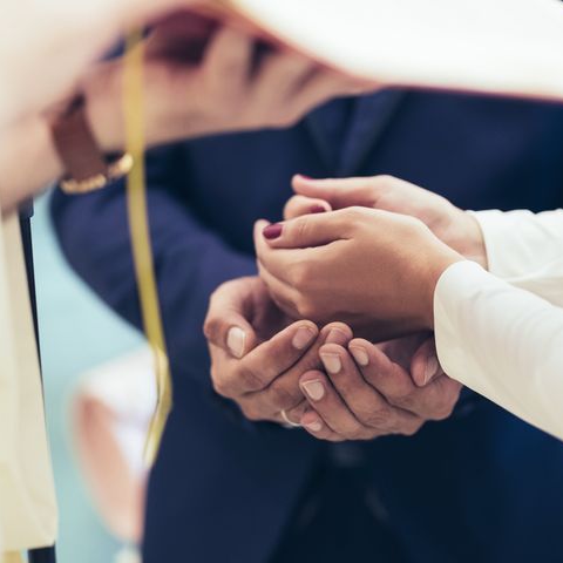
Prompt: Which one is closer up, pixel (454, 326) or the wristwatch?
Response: the wristwatch

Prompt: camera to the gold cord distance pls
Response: 37.2 in

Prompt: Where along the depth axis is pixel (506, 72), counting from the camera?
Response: 31.3 in

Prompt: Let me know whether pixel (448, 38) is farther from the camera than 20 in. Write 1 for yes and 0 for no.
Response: 1

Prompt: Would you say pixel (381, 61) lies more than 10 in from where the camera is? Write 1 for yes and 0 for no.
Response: 1

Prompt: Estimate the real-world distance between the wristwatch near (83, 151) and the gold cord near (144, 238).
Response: 3.4 in

